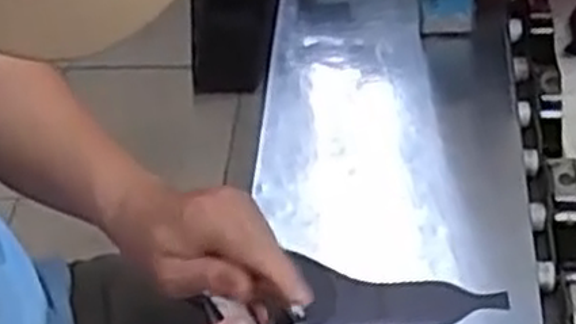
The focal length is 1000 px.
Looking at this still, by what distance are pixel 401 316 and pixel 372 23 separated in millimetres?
405

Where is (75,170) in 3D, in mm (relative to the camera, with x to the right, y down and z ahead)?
(-151, 6, 716)

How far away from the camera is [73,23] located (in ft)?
1.219

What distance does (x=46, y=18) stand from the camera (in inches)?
14.42

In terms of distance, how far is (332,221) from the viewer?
828mm

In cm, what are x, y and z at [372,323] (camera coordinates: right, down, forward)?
(6.3, 12.1, 74.0)

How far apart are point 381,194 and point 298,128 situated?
0.361ft

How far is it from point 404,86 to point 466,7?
0.316 ft

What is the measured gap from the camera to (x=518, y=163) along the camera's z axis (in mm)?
891

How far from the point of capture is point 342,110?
91.9 cm

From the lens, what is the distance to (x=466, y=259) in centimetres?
77.3

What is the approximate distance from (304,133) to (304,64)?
0.111 metres

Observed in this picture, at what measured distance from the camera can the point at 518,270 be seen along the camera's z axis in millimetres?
758

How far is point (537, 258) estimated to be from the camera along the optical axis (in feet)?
2.640

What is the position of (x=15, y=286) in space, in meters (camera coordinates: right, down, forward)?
(-0.195, 0.090, 0.719)

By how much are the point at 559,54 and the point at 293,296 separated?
1.704 ft

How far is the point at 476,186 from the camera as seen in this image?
849 millimetres
